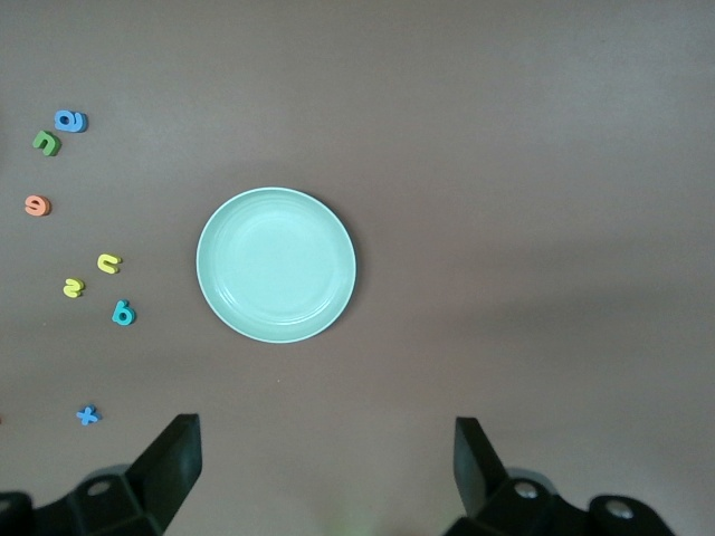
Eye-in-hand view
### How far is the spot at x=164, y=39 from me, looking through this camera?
about 50.4 cm

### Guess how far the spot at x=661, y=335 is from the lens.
about 57.5 cm

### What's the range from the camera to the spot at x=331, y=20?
about 49.7 cm

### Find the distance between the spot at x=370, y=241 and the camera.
about 55.3 cm

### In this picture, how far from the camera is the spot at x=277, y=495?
about 64.2 cm

